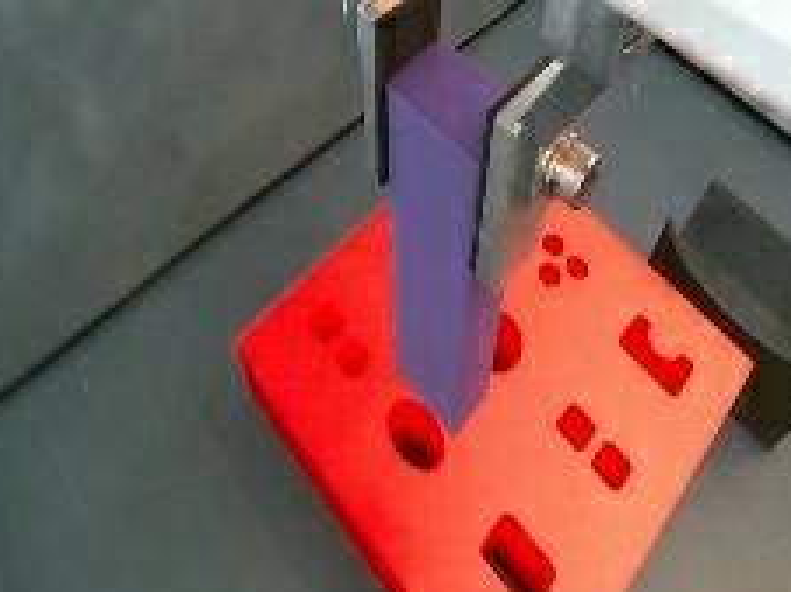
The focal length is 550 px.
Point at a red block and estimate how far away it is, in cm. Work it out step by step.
Pixel: (509, 544)
Endpoints: (371, 561), (656, 276)
Span in pixels = √((656 - 371)² + (561 - 276)²) = 403 px
Real span ≈ 22.7 cm
Depth = focal length × real span / span in pixels = 550 × 22.7 / 403 = 31.0 cm
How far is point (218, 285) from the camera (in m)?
0.408
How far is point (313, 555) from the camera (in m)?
0.327
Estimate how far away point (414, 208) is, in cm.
15.6
